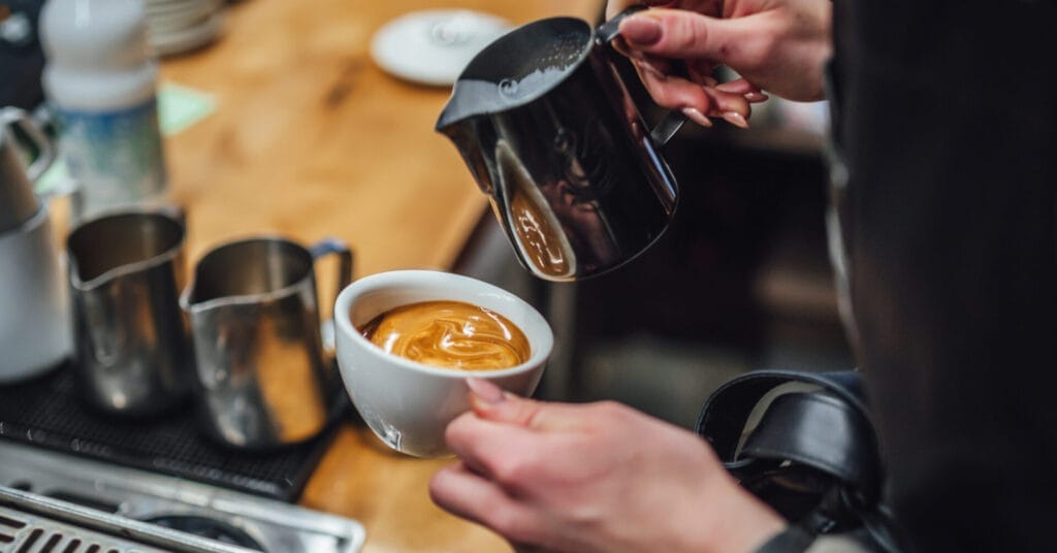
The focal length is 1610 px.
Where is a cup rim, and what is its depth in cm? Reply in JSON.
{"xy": [423, 367], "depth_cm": 65.4}
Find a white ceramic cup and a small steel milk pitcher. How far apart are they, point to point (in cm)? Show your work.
White ceramic cup: at (412, 383), depth ≈ 65.7 cm
Small steel milk pitcher: at (562, 148), depth ≈ 67.1 cm
Difference across the image ≈ 11.4 cm
Depth difference = 67.1 - 65.7 = 1.4 cm
Distance = sqrt(difference across the image^2 + depth difference^2) = sqrt(11.4^2 + 1.4^2) = 11.5 cm
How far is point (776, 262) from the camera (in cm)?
190.8
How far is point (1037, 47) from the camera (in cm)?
53.3
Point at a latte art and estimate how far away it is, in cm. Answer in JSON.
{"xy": [450, 335], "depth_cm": 70.7}
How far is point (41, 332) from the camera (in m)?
0.94
